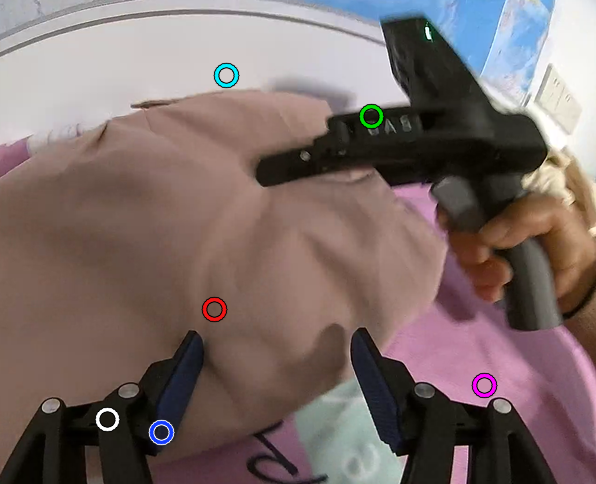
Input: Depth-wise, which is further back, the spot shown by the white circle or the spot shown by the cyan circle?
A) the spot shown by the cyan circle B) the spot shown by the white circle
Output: A
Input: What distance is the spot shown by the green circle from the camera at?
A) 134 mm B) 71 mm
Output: A
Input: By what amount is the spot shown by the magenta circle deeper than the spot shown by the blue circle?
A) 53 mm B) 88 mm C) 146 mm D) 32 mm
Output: B
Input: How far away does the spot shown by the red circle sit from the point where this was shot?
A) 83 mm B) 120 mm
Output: B
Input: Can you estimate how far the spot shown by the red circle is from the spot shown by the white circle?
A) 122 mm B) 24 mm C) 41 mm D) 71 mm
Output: D
